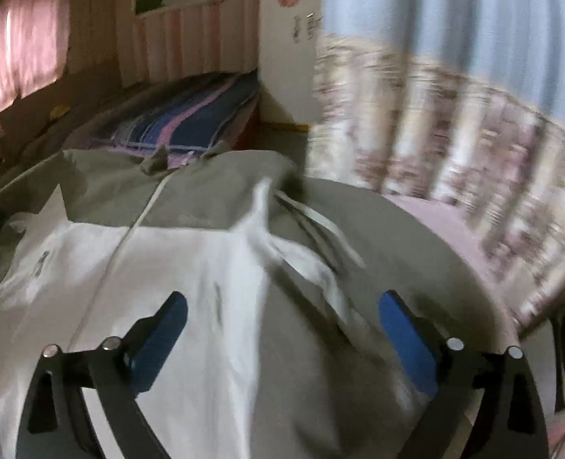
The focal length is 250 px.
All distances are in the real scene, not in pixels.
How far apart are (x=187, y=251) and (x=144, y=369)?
21.4cm

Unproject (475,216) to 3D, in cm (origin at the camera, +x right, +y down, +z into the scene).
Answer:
(39.6, -2.3, 39.5)

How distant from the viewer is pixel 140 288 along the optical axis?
22.8 cm

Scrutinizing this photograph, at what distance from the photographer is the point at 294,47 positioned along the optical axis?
1834 millimetres

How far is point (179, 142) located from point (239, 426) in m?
1.22

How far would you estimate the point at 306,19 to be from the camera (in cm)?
162.9

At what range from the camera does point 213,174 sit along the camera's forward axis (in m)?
0.34

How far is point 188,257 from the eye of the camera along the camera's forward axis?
10.27 inches

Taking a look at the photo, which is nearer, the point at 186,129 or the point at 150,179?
the point at 150,179

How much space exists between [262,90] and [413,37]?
7.367 ft

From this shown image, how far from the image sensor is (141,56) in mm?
2288

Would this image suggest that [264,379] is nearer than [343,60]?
Yes

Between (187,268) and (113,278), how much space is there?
9.5cm

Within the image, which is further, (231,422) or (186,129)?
(186,129)

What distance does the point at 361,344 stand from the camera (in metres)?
0.18

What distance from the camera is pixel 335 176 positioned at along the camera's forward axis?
0.45m

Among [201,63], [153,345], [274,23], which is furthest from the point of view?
[201,63]

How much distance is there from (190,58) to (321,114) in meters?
2.99

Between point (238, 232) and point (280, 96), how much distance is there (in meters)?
2.31

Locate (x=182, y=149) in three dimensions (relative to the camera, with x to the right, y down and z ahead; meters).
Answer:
(-0.494, -0.390, 1.108)

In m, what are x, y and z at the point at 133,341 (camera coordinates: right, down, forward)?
(-0.051, 0.039, 0.067)

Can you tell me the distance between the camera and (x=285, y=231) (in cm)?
25.4

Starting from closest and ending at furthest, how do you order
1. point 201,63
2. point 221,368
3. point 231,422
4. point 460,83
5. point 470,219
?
point 231,422 < point 221,368 < point 460,83 < point 470,219 < point 201,63
